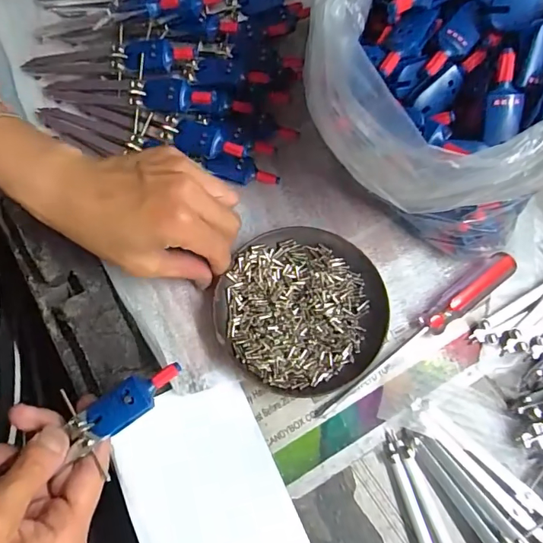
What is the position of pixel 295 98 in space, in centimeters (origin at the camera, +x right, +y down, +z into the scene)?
(2.0, -14.8, 39.5)

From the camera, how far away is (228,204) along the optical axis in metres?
0.31

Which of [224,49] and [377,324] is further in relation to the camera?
[224,49]

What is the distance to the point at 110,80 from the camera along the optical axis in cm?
36.5

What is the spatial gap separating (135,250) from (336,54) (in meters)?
0.17

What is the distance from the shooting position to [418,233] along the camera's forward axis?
1.161 feet

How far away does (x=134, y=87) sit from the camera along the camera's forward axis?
1.155ft

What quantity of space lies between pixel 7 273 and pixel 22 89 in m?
0.22

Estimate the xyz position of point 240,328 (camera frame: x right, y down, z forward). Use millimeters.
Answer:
(-21, 39, 318)

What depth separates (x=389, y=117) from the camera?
0.821 ft

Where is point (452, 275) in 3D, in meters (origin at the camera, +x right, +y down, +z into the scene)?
(0.137, 0.003, 0.349)

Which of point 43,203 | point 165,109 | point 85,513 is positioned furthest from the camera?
point 165,109

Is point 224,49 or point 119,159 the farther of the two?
point 224,49

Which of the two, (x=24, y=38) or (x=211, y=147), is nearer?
(x=211, y=147)

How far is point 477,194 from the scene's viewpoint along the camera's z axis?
0.903ft

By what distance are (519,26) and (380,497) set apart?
0.992ft

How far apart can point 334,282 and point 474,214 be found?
0.10 metres

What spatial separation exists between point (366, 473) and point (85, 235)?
0.23 meters

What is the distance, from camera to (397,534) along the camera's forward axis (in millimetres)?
292

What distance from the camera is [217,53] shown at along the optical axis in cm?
37.5

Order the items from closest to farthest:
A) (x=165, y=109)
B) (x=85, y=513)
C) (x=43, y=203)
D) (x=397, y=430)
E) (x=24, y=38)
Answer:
(x=85, y=513) < (x=43, y=203) < (x=397, y=430) < (x=165, y=109) < (x=24, y=38)

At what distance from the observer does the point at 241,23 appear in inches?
14.97

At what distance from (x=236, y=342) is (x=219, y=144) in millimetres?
145
